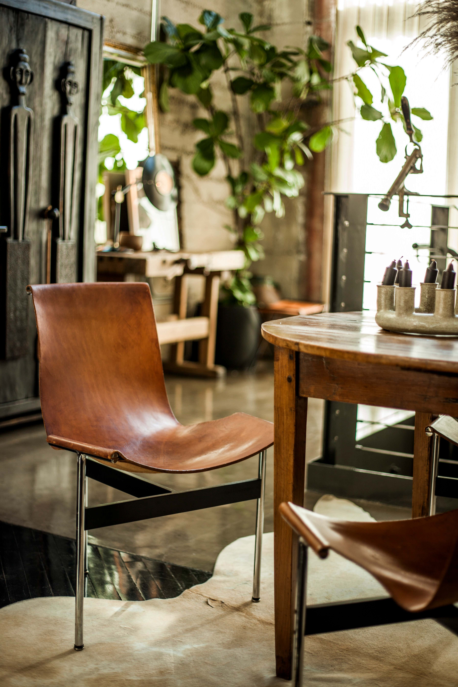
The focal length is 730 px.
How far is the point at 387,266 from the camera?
5.44 ft

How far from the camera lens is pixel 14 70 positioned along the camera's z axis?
3.39m

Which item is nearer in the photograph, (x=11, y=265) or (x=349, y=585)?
(x=349, y=585)

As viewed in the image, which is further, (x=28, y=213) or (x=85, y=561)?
(x=28, y=213)

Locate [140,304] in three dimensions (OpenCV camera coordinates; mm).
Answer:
(-263, -117, 2148)

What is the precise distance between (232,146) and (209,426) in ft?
11.7

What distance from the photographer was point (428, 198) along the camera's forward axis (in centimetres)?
584

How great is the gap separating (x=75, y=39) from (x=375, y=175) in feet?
9.39

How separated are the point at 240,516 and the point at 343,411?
0.58 metres

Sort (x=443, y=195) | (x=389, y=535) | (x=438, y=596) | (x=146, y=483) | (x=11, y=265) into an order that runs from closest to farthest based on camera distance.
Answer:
(x=438, y=596) → (x=389, y=535) → (x=146, y=483) → (x=443, y=195) → (x=11, y=265)

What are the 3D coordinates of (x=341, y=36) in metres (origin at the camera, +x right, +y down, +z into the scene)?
(0.90, -2.44, 5.79)

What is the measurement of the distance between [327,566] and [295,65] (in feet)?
13.7

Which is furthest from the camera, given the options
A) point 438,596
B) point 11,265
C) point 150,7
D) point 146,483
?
point 150,7

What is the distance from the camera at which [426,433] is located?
2.01 meters

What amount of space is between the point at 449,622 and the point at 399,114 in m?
3.08

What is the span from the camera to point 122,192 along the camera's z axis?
15.6ft

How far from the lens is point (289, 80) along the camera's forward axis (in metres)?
6.15

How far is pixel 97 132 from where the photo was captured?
3875 millimetres

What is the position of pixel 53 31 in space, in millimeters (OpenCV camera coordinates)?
(-860, -1526, 3561)

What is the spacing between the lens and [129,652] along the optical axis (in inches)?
66.9

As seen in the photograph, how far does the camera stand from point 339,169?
591 centimetres

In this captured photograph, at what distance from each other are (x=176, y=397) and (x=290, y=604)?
117 inches

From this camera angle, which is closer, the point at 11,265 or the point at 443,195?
the point at 443,195
